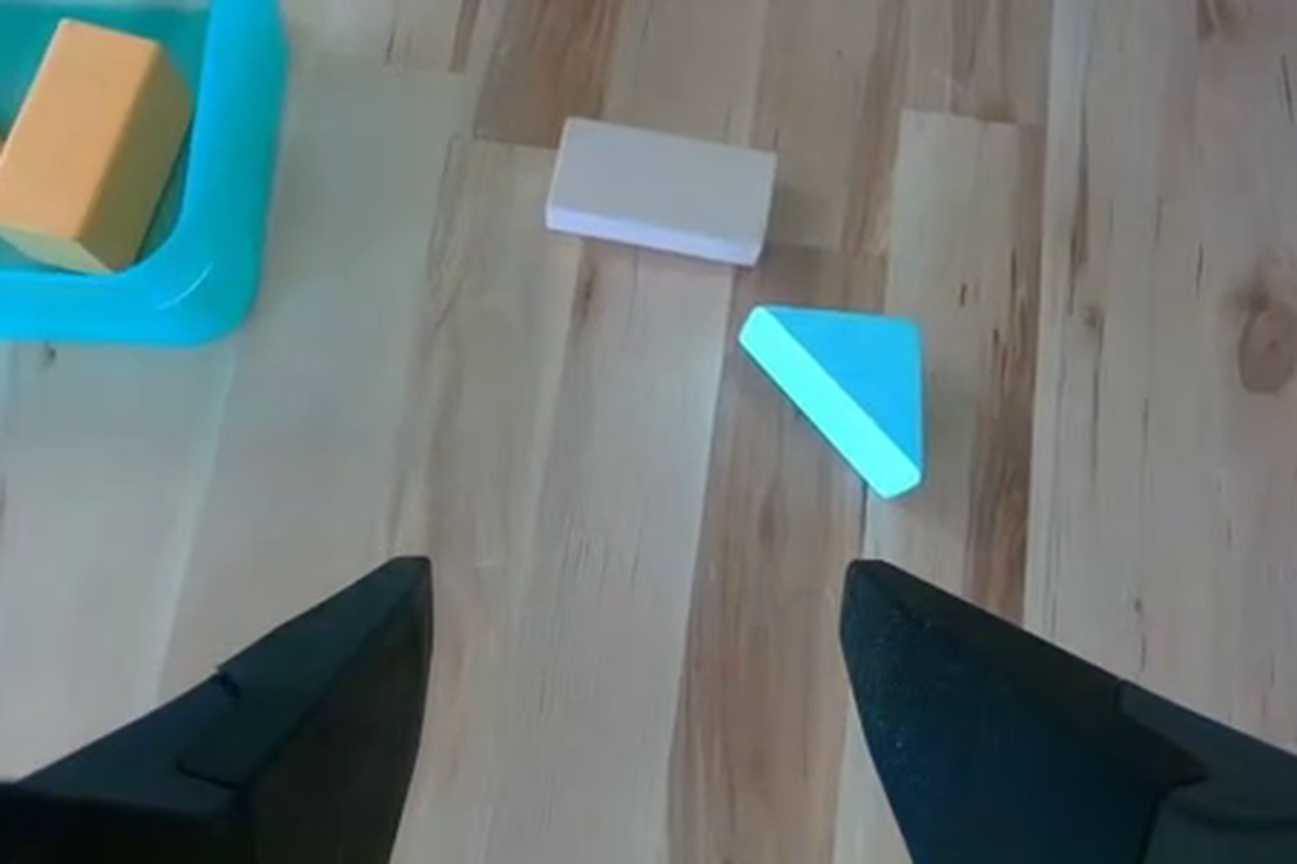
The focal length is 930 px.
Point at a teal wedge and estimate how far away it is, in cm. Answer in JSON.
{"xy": [847, 394], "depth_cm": 23.0}
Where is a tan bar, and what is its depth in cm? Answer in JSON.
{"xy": [70, 150], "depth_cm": 24.1}
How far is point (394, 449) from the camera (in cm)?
25.6
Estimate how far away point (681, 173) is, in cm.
26.5
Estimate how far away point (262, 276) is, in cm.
26.6
